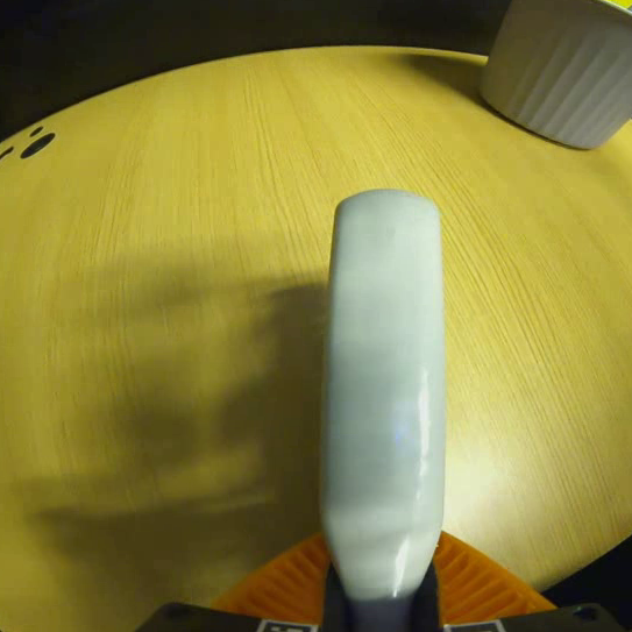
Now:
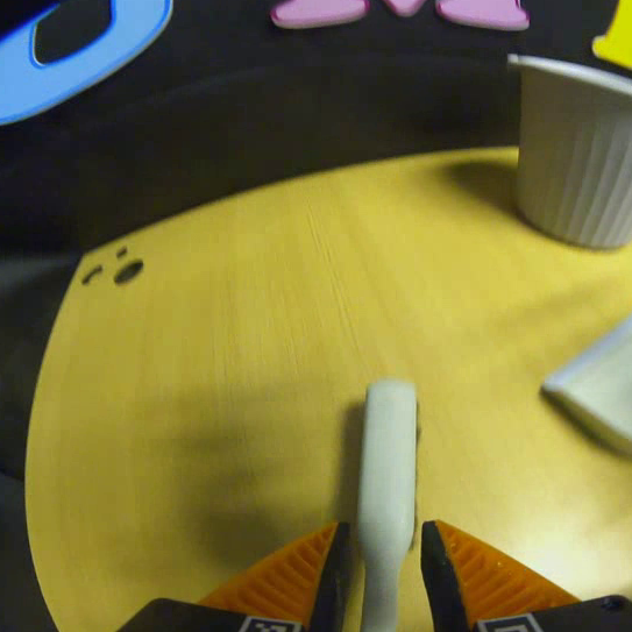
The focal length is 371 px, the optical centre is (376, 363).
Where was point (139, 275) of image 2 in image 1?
[46, 147]
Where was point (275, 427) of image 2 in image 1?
[168, 303]
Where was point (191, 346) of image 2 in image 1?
[86, 216]
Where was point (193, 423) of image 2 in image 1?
[75, 304]
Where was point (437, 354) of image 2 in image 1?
hidden
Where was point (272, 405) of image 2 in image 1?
[168, 276]
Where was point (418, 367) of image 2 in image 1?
hidden
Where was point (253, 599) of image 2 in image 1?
on the gripper
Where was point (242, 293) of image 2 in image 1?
[153, 157]
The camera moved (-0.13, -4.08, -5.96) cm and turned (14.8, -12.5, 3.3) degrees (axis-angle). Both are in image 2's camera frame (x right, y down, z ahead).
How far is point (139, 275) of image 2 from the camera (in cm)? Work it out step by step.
In image 1: (46, 147)
Lens distortion: too large to triangulate
Depth by eye ≈ 41.6 cm
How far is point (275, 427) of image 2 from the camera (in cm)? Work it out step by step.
In image 1: (168, 303)
Lens distortion: too large to triangulate
Depth by eye ≈ 30.4 cm
